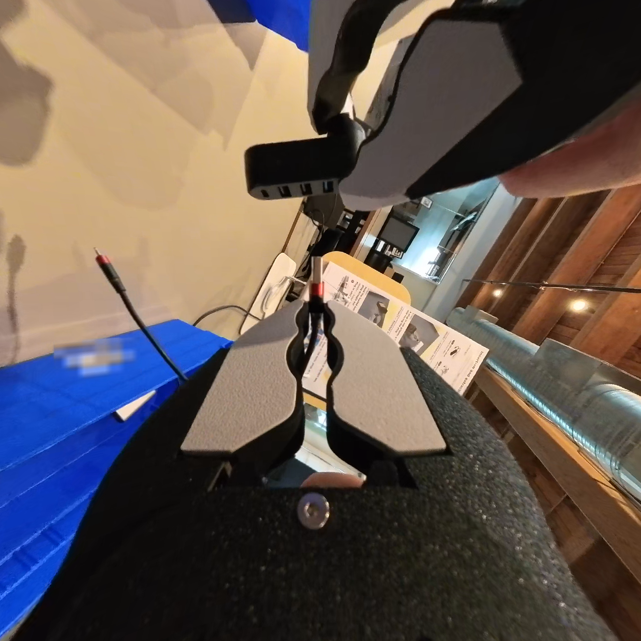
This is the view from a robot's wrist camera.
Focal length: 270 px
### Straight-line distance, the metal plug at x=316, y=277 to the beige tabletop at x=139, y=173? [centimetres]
23.5 cm

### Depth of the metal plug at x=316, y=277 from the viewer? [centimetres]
I'd say 13.4 cm.

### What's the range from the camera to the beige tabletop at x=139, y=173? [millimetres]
It's about 252 mm away.

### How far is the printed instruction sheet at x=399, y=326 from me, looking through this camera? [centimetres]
It's roughly 61.9 cm from the lens.

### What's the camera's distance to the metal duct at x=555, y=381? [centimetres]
I'd estimate 216.2 cm.

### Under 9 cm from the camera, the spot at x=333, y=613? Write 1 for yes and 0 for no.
1

